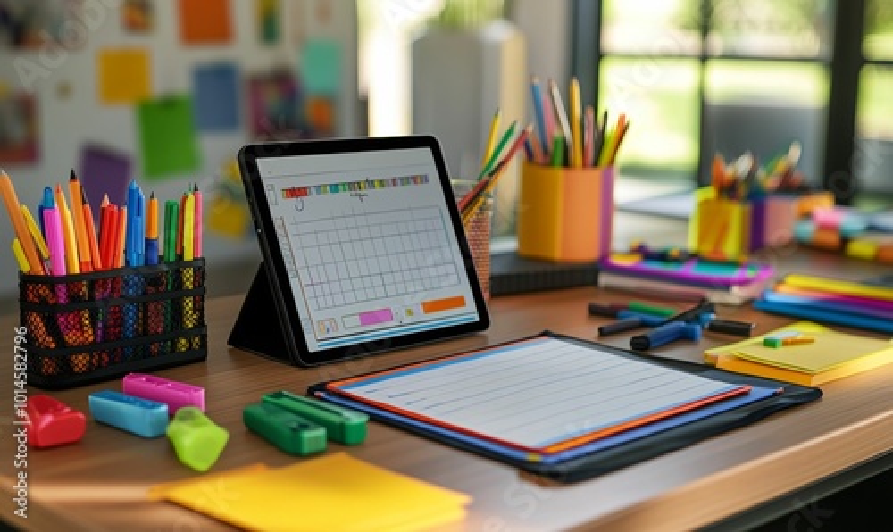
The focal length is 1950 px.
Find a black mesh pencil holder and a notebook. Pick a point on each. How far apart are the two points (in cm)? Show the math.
Black mesh pencil holder: pixel (113, 322), depth: about 152.2 cm
Notebook: pixel (563, 404), depth: about 146.9 cm
Offset across the image: about 35.3 cm
Depth offset = 152.2 - 146.9 = 5.3 cm
Distance = sqrt(offset across the image^2 + depth offset^2) = sqrt(35.3^2 + 5.3^2) = 35.7 cm
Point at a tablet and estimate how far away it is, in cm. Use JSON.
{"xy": [361, 245], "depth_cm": 164.9}
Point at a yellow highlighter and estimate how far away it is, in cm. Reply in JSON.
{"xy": [188, 268], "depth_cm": 156.9}
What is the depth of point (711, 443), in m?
1.411
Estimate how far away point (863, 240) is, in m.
2.236
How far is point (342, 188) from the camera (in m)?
1.657
